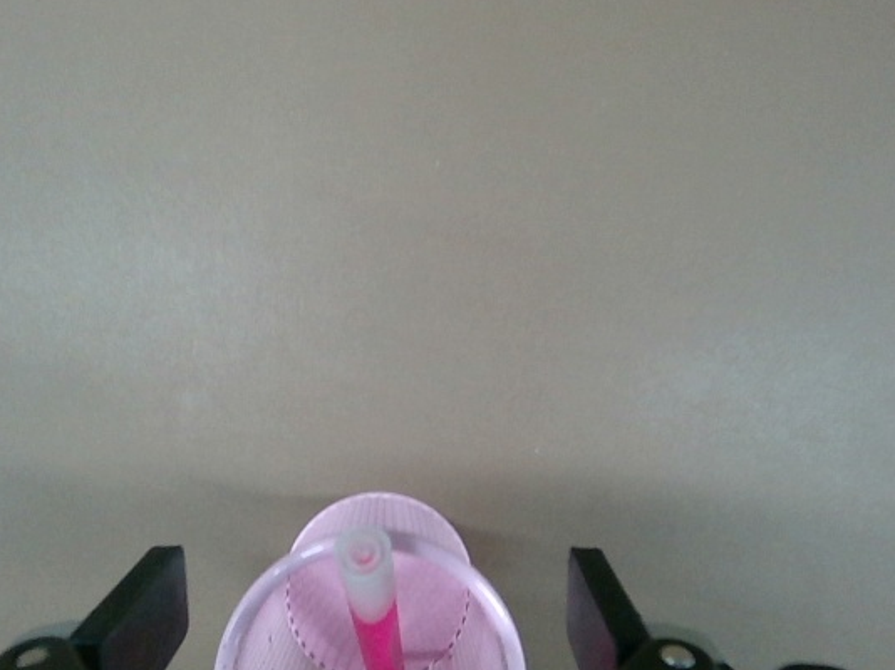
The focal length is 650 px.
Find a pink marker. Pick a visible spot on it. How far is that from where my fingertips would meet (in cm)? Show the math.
Where the fingertips would meet: pixel (378, 589), depth ~ 16.4 cm
Pink marker: pixel (364, 550), depth ~ 17.5 cm
Forward = object depth - fingertip depth = 17.5 - 16.4 = 1.1 cm
Right of the fingertips ~ -0.4 cm
Down from the fingertips ~ -0.6 cm
Straight-line distance = sqrt(forward**2 + right**2 + down**2) = sqrt(1.1**2 + (-0.4)**2 + (-0.6)**2) = 1.3 cm
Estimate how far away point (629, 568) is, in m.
0.288
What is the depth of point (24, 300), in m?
0.286
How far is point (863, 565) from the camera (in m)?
0.293
